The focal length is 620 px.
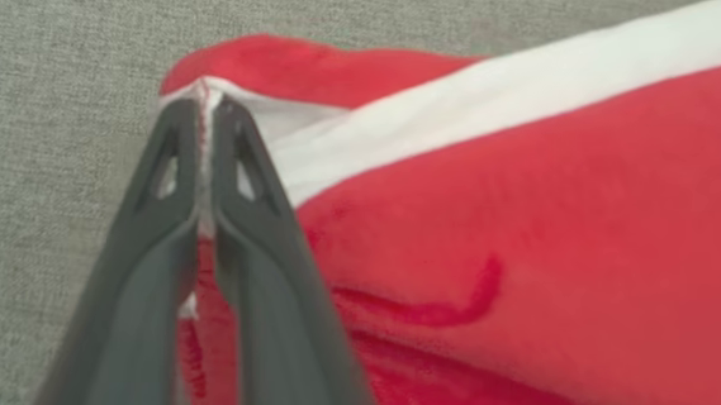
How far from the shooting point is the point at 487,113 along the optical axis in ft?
0.543

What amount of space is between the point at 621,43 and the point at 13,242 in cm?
17.2

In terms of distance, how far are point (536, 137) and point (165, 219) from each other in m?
0.119

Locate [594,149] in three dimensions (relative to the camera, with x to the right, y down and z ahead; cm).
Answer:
(5.9, -1.5, 18.0)

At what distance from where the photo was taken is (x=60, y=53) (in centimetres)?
15.4

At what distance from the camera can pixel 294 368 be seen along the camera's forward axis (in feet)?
0.223

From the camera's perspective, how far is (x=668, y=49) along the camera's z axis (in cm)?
19.8

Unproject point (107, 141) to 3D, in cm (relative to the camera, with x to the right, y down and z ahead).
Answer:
(-6.5, -1.5, 15.3)

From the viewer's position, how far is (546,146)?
0.570 ft

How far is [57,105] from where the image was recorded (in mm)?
151

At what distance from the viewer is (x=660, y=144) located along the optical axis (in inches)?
7.42

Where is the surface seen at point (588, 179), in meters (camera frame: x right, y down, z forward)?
(0.056, -0.007, 0.177)

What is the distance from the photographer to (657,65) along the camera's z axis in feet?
0.642

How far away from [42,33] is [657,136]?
170mm

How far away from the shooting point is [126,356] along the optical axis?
0.063m

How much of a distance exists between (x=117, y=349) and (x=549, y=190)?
5.08 inches
